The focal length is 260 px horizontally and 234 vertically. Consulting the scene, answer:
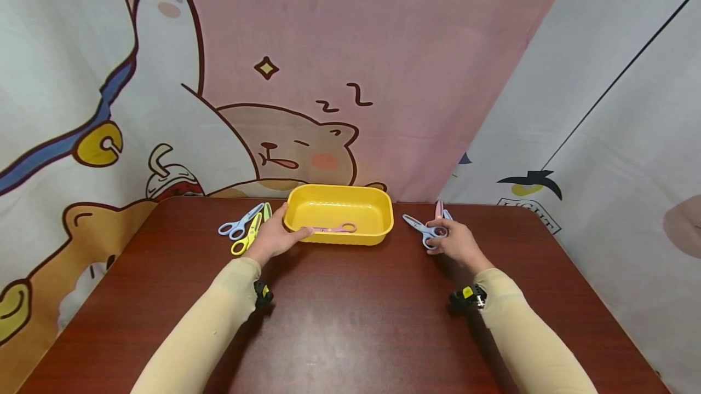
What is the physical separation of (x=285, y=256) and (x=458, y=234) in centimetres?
35.9

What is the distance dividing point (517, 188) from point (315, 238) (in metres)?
0.548

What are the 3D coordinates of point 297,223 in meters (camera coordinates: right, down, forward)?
(-0.112, 0.068, 0.625)

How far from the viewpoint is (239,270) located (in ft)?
1.290

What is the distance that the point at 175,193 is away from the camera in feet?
2.365

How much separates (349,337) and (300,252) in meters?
0.208

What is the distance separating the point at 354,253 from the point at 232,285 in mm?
279

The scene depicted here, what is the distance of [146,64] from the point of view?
45.0 cm

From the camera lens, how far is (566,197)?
62.5cm

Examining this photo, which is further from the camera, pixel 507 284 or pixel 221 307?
pixel 507 284

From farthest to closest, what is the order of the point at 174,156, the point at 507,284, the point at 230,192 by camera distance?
the point at 230,192 → the point at 174,156 → the point at 507,284

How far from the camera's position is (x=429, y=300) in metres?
0.509

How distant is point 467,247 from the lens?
0.472 m

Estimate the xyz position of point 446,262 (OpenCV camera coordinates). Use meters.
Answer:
(0.233, 0.159, 0.579)

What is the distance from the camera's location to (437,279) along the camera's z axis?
54.6 centimetres

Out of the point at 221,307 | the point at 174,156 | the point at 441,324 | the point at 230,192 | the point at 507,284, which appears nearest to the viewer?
the point at 221,307

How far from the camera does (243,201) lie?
2.311 feet

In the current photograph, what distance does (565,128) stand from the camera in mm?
531

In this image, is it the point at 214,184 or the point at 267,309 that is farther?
the point at 214,184

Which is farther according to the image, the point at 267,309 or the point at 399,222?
the point at 399,222

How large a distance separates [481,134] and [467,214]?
10.90 inches

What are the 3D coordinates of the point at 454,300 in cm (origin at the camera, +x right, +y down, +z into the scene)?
(19.9, 20.2, 46.1)

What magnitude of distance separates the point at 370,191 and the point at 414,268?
224mm
